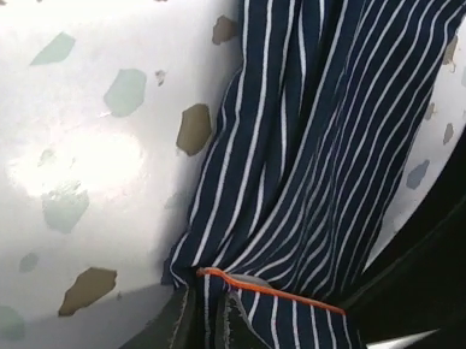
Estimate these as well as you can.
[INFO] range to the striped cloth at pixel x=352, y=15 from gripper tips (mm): 109
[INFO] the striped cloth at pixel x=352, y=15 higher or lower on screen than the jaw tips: higher
